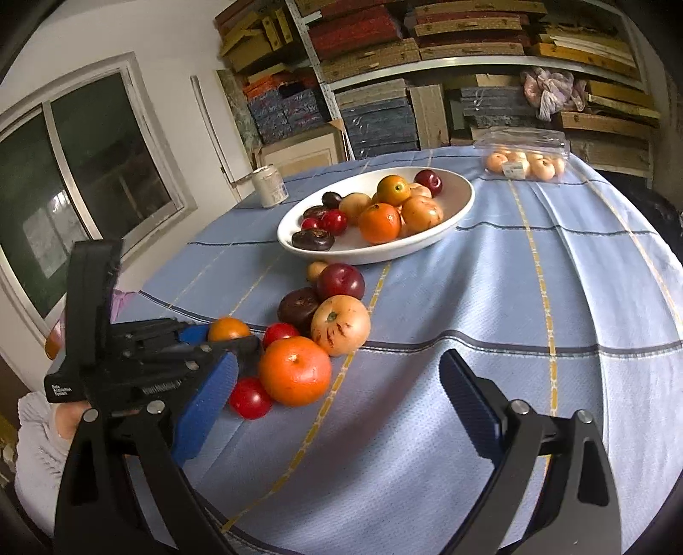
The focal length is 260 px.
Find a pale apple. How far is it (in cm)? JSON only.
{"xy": [340, 325], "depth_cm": 17.6}
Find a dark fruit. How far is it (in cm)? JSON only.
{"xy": [299, 308], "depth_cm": 22.1}
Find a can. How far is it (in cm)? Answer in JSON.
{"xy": [269, 186], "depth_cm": 52.6}
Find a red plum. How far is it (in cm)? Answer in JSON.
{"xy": [340, 282], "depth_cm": 21.2}
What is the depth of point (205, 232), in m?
0.558
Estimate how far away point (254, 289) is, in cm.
30.6
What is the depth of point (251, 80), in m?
1.328
